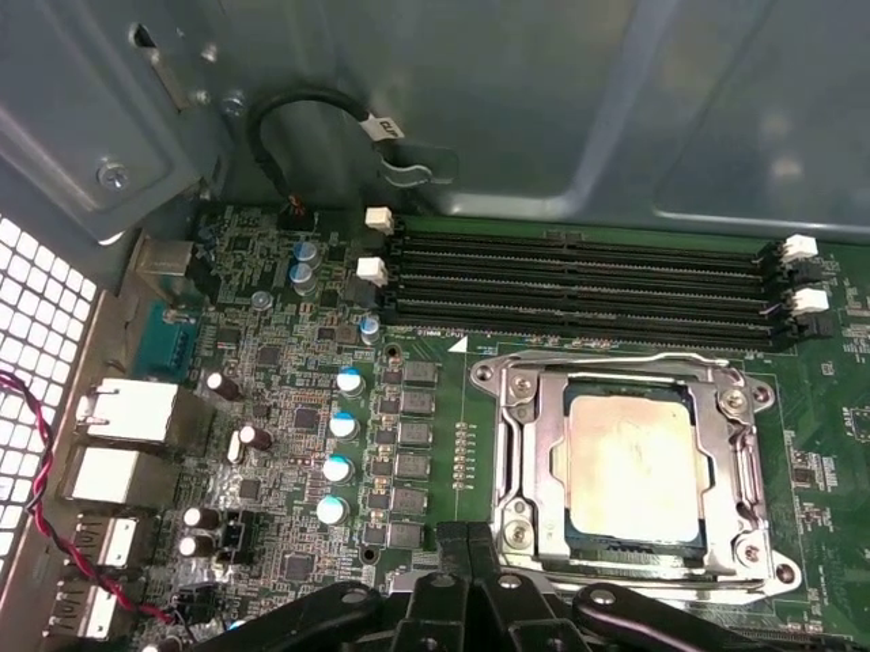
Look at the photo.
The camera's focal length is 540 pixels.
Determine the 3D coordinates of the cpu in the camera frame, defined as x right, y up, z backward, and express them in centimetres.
[6.2, -4.1, -16.6]
